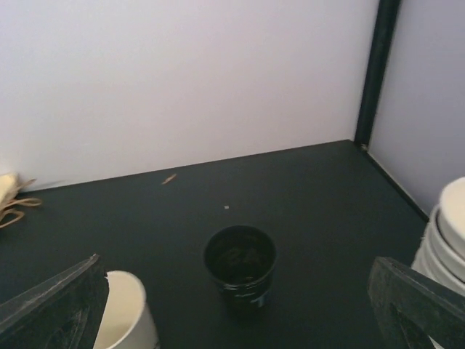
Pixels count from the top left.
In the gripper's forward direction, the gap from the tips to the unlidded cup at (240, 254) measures 0.232 m.
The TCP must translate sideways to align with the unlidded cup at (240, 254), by 0.007 m to the right.
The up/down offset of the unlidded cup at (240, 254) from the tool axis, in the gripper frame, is 0.196 m down.
